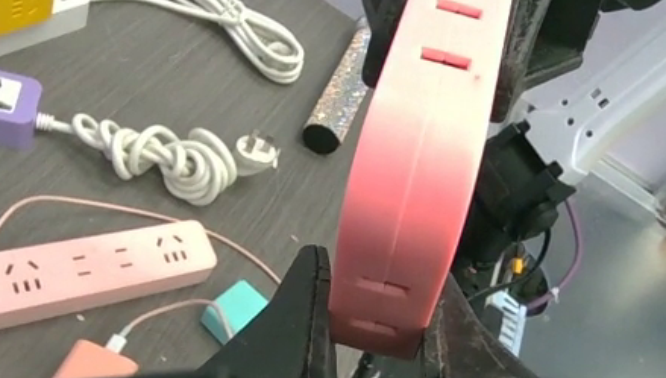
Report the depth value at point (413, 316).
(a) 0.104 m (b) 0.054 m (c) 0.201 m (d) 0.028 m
a
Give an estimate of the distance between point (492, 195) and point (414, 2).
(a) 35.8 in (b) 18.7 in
b
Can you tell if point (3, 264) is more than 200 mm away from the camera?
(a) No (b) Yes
b
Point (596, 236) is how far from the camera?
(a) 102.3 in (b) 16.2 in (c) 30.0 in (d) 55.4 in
c
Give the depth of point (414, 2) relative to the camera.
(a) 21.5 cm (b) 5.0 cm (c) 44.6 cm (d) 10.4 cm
d
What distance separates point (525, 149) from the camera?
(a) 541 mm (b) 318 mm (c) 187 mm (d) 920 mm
a
